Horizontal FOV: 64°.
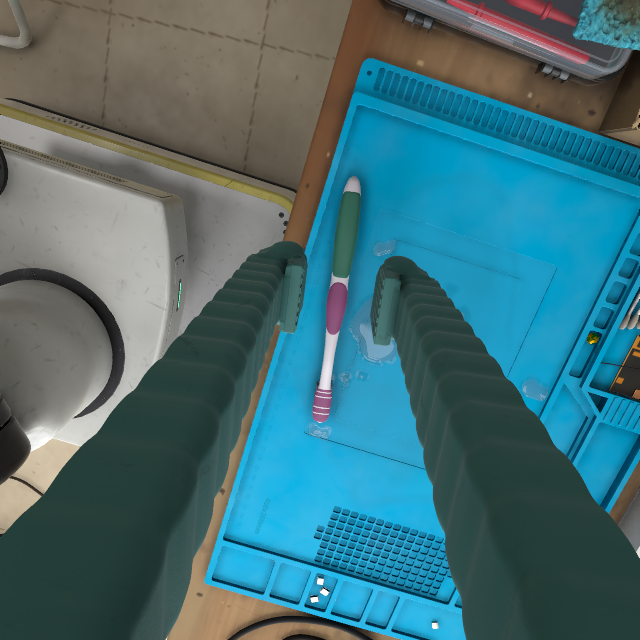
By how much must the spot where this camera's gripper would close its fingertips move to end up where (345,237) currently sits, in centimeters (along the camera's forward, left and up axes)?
(5.6, -0.6, 4.1)

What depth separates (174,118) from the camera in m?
1.067

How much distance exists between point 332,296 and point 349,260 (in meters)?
0.028

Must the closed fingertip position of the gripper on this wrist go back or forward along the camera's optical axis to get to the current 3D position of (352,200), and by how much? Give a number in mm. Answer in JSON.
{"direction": "forward", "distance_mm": 51}

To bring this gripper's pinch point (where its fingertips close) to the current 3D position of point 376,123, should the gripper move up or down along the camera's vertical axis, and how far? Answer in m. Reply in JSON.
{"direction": "up", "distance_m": 0.117}

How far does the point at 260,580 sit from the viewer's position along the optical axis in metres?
0.464

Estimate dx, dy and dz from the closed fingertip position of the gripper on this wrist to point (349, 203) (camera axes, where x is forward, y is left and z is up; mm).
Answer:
(52, -9, 63)

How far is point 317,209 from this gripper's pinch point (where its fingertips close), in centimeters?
9.2

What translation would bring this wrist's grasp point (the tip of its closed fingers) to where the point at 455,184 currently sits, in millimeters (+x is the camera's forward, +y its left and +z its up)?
(57, -83, 78)

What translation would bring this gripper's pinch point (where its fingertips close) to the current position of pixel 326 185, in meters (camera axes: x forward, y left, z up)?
(0.058, 0.007, 0.077)

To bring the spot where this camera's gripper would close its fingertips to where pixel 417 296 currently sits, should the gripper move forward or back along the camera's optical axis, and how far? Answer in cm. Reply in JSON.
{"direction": "back", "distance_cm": 6.1}

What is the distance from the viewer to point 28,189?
2.008 feet

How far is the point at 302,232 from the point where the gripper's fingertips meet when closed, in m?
0.091

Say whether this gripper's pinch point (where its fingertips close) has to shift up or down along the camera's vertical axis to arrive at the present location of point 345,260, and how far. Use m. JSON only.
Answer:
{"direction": "up", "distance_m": 0.025}

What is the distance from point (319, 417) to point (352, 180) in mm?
178

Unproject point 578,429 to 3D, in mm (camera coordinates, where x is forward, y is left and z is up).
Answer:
(409, -205, -87)

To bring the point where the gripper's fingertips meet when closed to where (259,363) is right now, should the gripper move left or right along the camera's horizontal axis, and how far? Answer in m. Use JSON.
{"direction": "left", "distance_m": 0.034}

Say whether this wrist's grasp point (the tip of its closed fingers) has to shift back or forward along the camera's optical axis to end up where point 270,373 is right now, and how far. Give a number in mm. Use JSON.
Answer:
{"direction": "forward", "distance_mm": 100}

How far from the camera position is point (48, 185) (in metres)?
0.610
